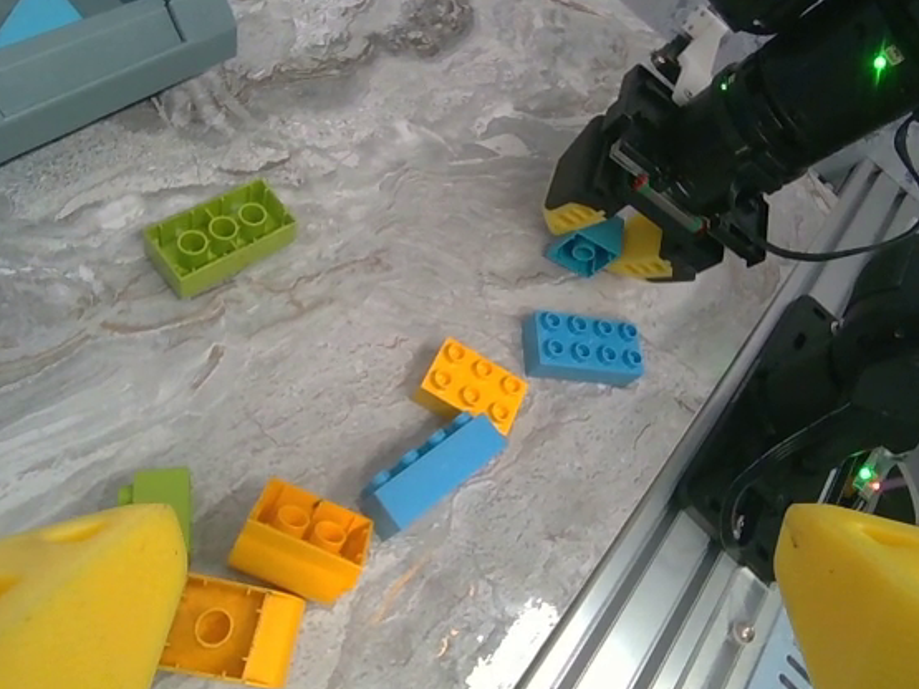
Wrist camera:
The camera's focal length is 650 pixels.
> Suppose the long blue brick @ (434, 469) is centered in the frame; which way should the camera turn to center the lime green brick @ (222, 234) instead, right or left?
left
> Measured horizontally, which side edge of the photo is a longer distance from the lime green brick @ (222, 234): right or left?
right
